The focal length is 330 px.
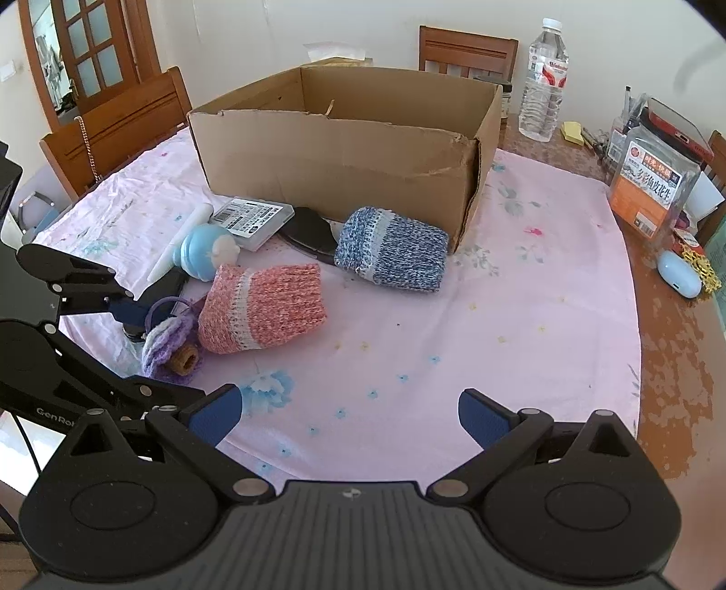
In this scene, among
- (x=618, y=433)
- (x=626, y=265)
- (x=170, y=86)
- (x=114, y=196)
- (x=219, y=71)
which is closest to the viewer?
(x=618, y=433)

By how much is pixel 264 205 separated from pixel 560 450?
294 millimetres

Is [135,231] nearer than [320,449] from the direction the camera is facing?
No

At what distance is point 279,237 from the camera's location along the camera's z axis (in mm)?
295

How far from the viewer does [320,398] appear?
0.646 ft

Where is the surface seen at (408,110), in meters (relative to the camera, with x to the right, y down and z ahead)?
(0.075, -0.262, 0.382)

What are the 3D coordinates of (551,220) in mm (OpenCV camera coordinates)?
(207, -94, 297)

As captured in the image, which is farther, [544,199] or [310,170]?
[544,199]

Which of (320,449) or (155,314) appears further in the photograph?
(155,314)

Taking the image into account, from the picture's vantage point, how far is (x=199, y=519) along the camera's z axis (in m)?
0.042

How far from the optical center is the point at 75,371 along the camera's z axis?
0.122 m

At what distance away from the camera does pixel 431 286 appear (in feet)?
0.741

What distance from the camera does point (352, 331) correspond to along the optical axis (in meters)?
0.227

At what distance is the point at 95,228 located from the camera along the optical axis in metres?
0.347

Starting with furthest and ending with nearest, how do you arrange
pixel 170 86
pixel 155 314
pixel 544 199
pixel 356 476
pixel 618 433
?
pixel 170 86 → pixel 544 199 → pixel 155 314 → pixel 356 476 → pixel 618 433

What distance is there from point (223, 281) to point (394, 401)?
0.448 feet

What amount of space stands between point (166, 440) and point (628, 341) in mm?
294

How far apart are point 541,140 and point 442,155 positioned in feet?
1.294

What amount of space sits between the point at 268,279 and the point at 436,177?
13.5 centimetres

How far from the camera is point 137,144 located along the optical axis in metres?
0.608

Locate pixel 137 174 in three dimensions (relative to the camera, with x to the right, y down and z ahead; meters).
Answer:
(-0.346, -0.222, 0.435)

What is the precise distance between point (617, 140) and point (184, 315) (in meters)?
0.598

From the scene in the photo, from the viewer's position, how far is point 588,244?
271 millimetres
